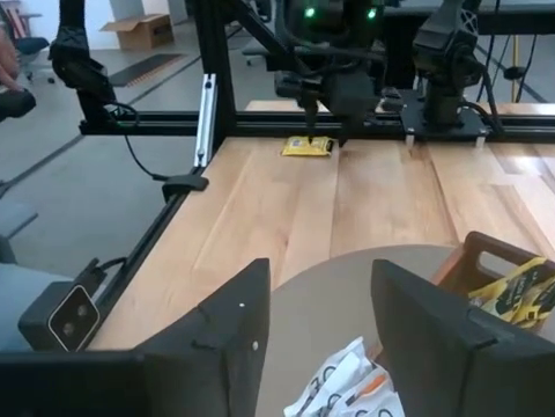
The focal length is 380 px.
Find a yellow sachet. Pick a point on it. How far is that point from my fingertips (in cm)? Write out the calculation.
Where the fingertips would meet: at (325, 274), depth ≈ 10.9 cm
Yellow sachet: at (298, 148), depth ≈ 59.8 cm
Ahead = object depth − fingertip depth = 59.8 − 10.9 = 48.9 cm
Right of the fingertips ≈ 0.5 cm
Down from the fingertips ≈ -11.7 cm
Distance = √(ahead² + right² + down²) = √(48.9² + 0.5² + (-11.7)²) = 50.3 cm
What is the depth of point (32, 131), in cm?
297.4
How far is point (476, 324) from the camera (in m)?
0.067
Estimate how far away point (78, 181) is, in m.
2.287
